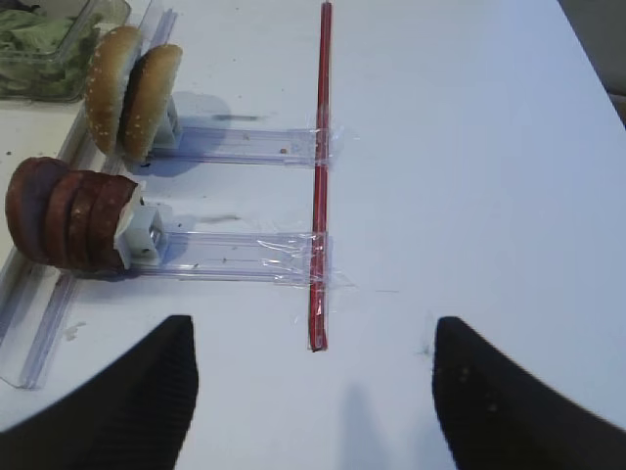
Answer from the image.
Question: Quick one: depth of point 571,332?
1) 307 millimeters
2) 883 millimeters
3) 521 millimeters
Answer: 1) 307 millimeters

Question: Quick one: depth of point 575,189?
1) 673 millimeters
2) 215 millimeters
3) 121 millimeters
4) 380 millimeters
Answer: 4) 380 millimeters

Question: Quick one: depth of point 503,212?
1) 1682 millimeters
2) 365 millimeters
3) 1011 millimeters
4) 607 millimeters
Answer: 2) 365 millimeters

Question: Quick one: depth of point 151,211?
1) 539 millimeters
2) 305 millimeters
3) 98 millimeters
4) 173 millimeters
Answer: 2) 305 millimeters

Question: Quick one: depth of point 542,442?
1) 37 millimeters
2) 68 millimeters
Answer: 2) 68 millimeters

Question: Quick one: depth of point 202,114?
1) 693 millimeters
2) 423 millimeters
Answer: 2) 423 millimeters

